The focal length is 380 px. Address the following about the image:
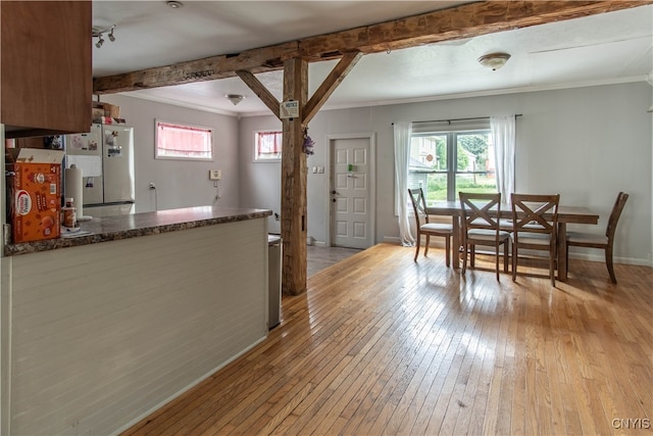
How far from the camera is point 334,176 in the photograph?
268 inches

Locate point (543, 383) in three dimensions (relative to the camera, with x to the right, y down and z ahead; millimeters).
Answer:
(1201, 916, 2098)

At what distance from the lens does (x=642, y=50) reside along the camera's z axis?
3.85 meters

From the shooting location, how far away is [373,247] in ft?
20.1

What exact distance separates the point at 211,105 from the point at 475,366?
6135 mm

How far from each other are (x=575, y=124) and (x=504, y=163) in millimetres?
1003

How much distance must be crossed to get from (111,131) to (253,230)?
9.50 feet

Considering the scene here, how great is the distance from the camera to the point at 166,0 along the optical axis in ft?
9.20

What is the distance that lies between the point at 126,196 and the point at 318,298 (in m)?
2.73

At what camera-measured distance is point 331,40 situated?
132 inches

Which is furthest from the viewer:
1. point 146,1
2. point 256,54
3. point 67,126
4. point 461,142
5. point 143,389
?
point 461,142

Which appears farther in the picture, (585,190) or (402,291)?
(585,190)

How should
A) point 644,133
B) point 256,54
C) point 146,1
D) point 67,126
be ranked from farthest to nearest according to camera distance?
point 644,133 → point 256,54 → point 146,1 → point 67,126

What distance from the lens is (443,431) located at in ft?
5.57

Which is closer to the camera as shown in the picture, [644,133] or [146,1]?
[146,1]

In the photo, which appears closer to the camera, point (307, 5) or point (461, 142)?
point (307, 5)

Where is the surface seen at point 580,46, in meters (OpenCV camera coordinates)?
(2.50, -1.69, 3.73)

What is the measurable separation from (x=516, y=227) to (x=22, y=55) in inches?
165

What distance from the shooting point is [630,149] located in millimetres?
4883

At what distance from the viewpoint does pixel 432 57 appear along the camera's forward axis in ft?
13.3

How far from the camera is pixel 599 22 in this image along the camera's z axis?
3.17m

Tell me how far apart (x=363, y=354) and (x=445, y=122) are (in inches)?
178

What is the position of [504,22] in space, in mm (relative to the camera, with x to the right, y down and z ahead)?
(1285, -1406, 2732)
